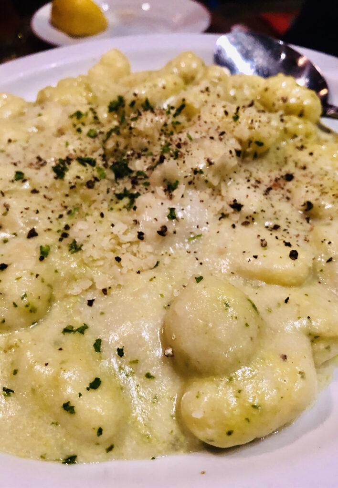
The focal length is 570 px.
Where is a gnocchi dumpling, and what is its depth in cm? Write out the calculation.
Pixel: (253, 394)
Edge pixels: (191, 431), (312, 360)
Apparent span = sqrt((312 - 191)^2 + (431 - 360)^2) = 140 px
Physical span ≈ 3.0 cm
Depth = focal length * physical span / apparent span = 570 * 3.0 / 140 = 12.2 cm
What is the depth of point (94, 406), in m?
0.122
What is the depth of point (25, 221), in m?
0.146
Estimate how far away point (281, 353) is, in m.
0.126
